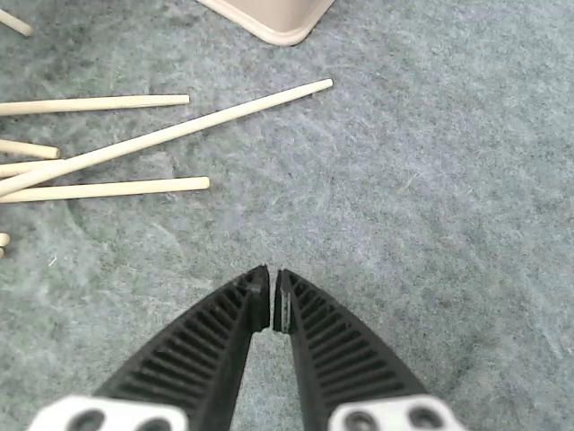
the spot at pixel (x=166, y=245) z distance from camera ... 18.3 centimeters
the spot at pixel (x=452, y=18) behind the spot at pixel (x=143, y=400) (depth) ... 16.8 centimeters
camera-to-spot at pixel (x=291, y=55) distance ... 22.3 centimeters
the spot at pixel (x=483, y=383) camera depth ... 18.1 centimeters
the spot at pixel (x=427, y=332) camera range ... 18.5 centimeters
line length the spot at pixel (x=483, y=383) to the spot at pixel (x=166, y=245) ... 15.4 centimeters
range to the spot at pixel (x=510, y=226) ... 20.5 centimeters
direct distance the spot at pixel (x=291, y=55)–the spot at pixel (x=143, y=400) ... 19.2 centimeters
